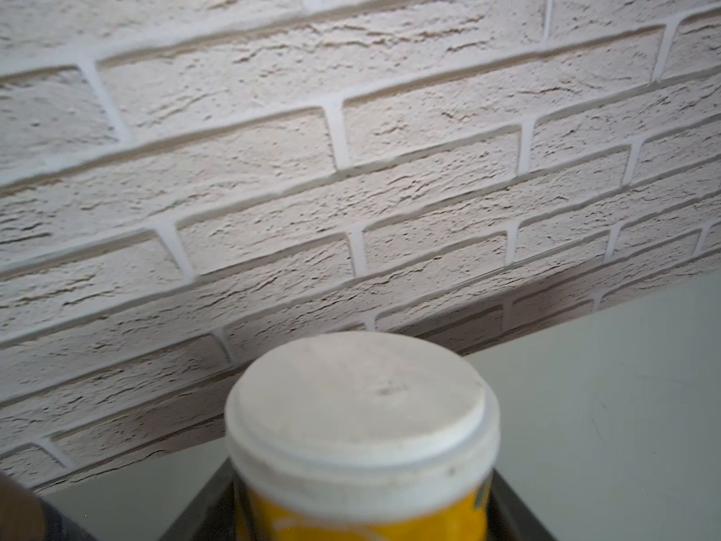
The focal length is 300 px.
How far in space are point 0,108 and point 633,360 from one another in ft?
1.20

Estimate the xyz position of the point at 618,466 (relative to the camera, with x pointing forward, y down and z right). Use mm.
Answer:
(120, 73, 103)

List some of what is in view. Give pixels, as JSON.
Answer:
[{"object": "white lid", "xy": [359, 402]}]

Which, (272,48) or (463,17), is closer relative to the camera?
(272,48)

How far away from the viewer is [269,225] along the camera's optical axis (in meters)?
0.24

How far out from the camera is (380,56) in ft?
0.72

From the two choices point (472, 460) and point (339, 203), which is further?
point (339, 203)

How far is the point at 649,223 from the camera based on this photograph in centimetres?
38.8

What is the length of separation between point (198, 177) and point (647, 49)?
15.61 inches

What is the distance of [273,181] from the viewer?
232 millimetres

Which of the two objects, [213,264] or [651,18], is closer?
[213,264]

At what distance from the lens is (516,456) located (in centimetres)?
13.0

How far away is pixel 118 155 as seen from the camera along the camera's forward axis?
0.641ft

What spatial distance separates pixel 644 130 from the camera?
0.32 meters

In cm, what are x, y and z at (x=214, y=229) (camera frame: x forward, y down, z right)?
(23.3, -2.9, -11.3)

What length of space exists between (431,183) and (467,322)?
172mm

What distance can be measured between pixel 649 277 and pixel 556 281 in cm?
17.5

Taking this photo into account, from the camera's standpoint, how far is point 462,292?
342mm
